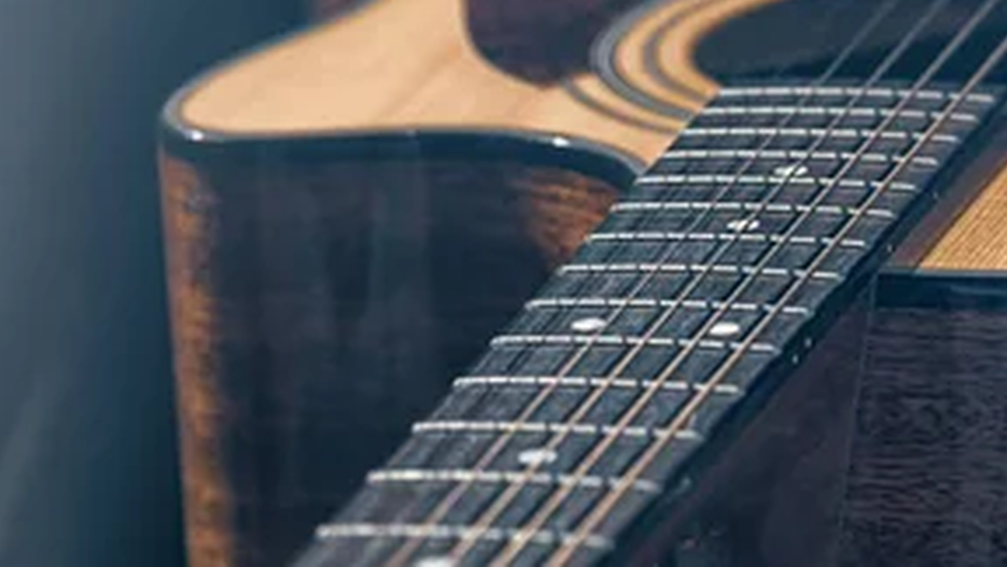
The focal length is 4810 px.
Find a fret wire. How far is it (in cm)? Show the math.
Location: (508, 477)
Edges: (368, 474), (662, 488)
Apparent size = sqrt((662 - 368)**2 + (488 - 474)**2) = 294 px
Physical size ~ 4.9 cm
Distance = focal length * physical size / apparent size = 4810 * 4.9 / 294 = 80.2 cm
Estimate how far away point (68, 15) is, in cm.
114.1
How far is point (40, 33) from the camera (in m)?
1.129
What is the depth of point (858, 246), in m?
0.860
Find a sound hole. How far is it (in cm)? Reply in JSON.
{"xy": [938, 22], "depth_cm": 98.8}
